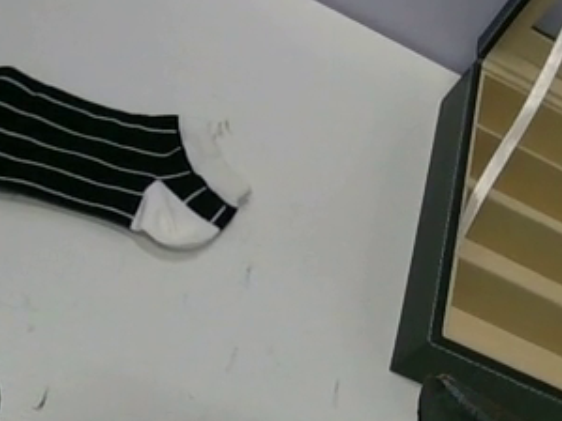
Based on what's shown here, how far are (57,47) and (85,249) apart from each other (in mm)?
148

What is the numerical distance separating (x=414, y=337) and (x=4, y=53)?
1.002 ft

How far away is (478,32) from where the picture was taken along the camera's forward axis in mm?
598

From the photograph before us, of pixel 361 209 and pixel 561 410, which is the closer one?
pixel 561 410

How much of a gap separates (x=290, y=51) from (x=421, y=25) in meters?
0.115

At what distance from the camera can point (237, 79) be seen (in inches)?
20.70

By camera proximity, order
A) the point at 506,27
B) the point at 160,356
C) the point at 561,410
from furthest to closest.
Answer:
the point at 506,27 → the point at 561,410 → the point at 160,356

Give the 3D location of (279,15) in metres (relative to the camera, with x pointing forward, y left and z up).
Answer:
(0.580, 0.002, 0.146)

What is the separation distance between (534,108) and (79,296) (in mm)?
288

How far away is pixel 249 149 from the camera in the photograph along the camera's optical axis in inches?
19.52

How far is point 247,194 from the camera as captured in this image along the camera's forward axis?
1.532ft

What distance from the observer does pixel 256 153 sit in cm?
49.7

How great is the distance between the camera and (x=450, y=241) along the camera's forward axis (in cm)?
45.6

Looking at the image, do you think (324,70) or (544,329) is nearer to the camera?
(544,329)

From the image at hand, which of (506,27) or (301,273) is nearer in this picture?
(301,273)

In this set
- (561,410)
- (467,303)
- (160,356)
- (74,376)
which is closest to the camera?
(74,376)

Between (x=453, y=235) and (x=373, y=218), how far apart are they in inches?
2.49

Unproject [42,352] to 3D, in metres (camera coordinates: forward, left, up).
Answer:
(0.367, 0.123, -0.073)

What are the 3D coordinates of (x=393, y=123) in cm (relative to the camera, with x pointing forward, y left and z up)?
(56.4, -8.3, 6.3)

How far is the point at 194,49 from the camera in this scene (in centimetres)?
52.6

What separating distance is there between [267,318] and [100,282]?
9.9cm

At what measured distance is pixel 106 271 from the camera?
406 mm

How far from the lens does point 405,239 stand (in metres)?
0.504
